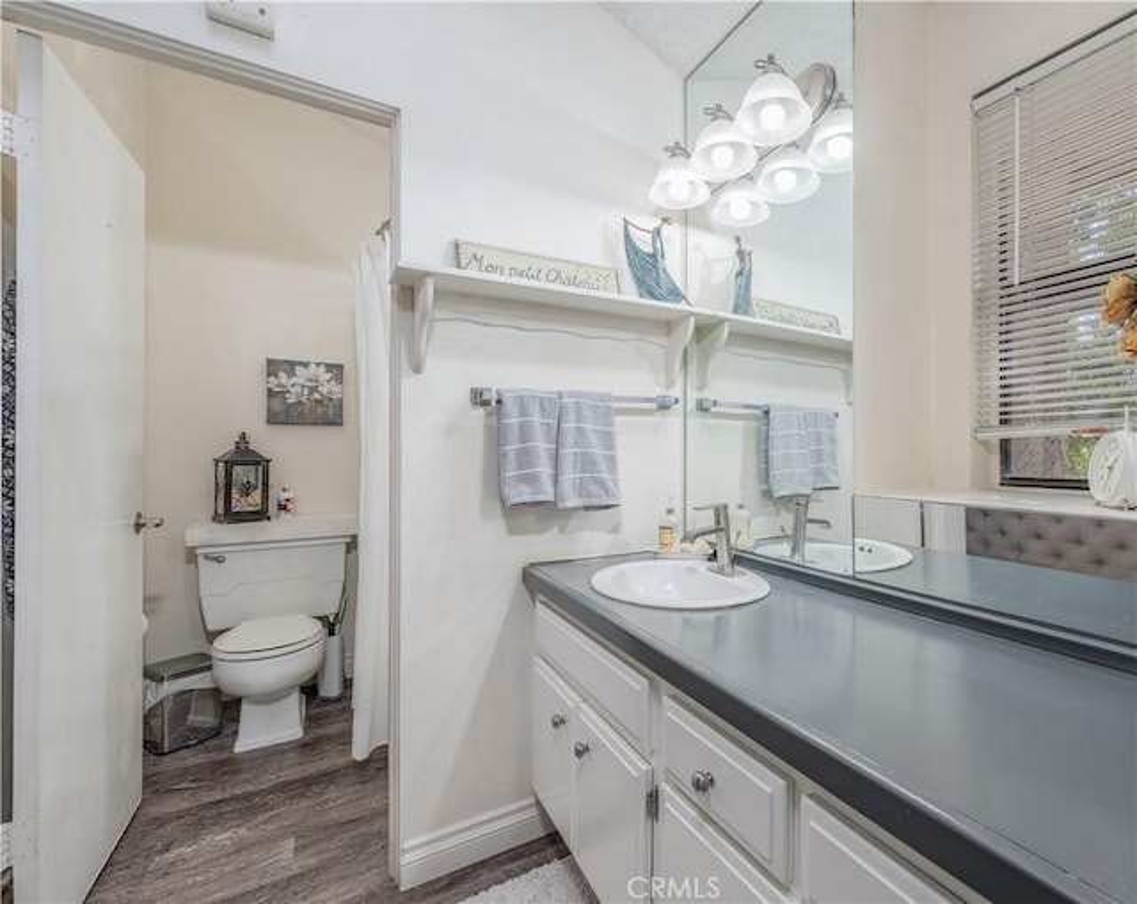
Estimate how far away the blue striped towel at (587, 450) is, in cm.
155.0
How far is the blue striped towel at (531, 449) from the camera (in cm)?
147.7
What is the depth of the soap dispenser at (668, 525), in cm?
173.8
